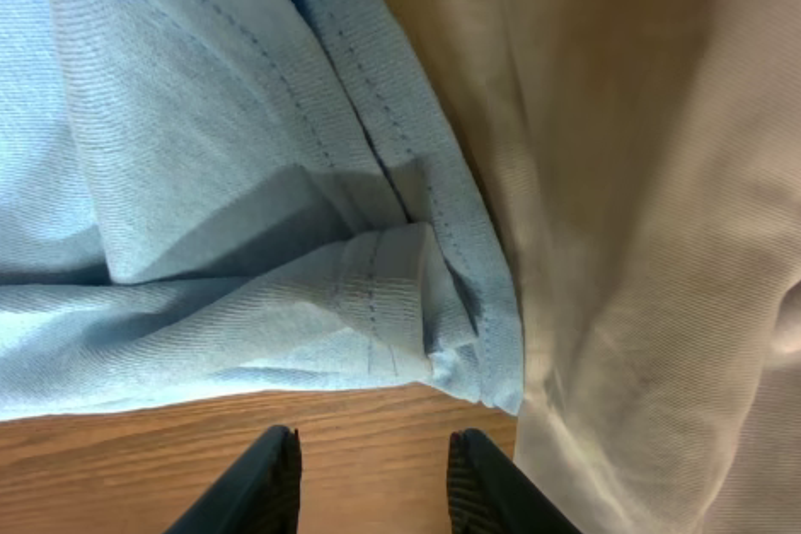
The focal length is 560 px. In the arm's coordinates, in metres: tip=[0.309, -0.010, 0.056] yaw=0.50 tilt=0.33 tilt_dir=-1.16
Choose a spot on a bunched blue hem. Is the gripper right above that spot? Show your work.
Bunched blue hem: pixel (394, 290)
Spot straight below the gripper: (375, 339)
Offset right in the image ≈ 0.004 m
Offset up in the image ≈ 0.013 m
Image right, in the arm's axes = (cos(yaw), sin(yaw)) = (cos(0.50), sin(0.50)) = (0.878, 0.479)
Image up, in the arm's axes = (-sin(yaw), cos(yaw)) = (-0.479, 0.878)
Move = offset right × image right + offset up × image up = 0.004 × (0.878, 0.479) + 0.013 × (-0.479, 0.878) = (-0.003, 0.013) m
New position = tip + move = (0.309, -0.010) + (-0.003, 0.013) = (0.306, 0.003) m
Distance to move = √((-0.003)² + 0.013²) = 0.013 m
Lined up (within 0.02 m)? 0.013 < 0.02, so yes
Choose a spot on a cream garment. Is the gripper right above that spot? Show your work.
Cream garment: pixel (684, 205)
Spot straight below the gripper: (375, 339)
Offset right in the image ≈ 0.044 m
Offset up in the image ≈ 0.042 m
Image right, in the arm's axes = (cos(yaw), sin(yaw)) = (cos(0.50), sin(0.50)) = (0.878, 0.479)
Image up, in the arm's axes = (-sin(yaw), cos(yaw)) = (-0.479, 0.878)
Move = offset right × image right + offset up × image up = 0.044 × (0.878, 0.479) + 0.042 × (-0.479, 0.878) = (0.019, 0.058) m
New position = tip + move = (0.309, -0.010) + (0.019, 0.058) = (0.328, 0.048) m
Distance to move = √(0.019² + 0.058²) = 0.061 m
Lined up (within 0.02 m)? 0.061 ≥ 0.02, so no
